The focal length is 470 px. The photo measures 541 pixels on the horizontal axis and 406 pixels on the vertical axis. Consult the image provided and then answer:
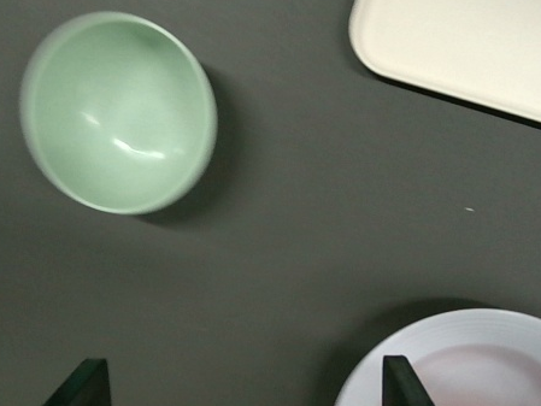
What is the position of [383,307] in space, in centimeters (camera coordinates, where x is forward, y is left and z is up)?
(37.7, -9.2, -8.5)

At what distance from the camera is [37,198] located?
39.6cm

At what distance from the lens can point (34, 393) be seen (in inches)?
16.61

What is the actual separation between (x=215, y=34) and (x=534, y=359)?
0.35m

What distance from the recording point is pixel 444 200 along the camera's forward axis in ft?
1.18

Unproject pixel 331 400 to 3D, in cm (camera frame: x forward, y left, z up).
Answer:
(39.3, -5.2, -16.8)

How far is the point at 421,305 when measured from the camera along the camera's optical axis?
1.225 feet

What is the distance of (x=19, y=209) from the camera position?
399mm

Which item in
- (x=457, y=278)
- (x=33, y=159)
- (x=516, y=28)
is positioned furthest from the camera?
(x=33, y=159)

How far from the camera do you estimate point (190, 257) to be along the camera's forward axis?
1.272 ft

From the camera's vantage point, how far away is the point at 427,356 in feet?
1.17

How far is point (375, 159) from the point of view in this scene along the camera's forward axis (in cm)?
36.1

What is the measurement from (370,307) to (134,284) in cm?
19.9

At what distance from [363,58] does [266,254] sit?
16.9cm

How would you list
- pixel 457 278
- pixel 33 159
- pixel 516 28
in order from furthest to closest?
pixel 33 159 → pixel 457 278 → pixel 516 28

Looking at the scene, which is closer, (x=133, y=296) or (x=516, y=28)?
(x=516, y=28)

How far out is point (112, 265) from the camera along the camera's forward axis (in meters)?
0.40

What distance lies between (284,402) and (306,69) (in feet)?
0.91

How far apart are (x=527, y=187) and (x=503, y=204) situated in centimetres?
2.1

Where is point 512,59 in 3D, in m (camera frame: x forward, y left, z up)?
(0.336, -0.176, 0.104)

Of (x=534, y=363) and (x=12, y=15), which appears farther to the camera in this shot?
(x=12, y=15)

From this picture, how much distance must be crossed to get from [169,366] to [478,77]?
0.34m

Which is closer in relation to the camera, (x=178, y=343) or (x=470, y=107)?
(x=470, y=107)
